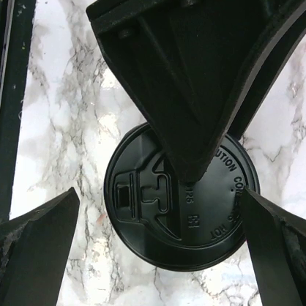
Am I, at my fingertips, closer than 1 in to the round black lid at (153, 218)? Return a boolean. true
